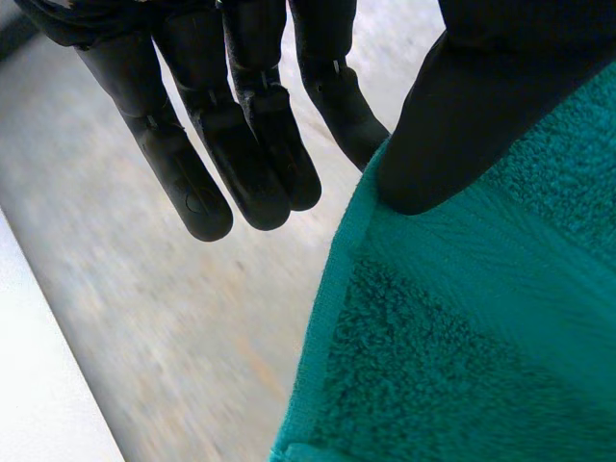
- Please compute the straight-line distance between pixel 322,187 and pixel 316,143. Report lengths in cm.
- ~9.1 cm
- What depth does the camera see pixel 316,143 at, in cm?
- ~66.3 cm
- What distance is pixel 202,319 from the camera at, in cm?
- ~58.1 cm
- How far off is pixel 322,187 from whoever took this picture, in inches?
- ~24.5 in
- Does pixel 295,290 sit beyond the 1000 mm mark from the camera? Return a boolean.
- false
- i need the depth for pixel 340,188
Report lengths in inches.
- ~24.2 in
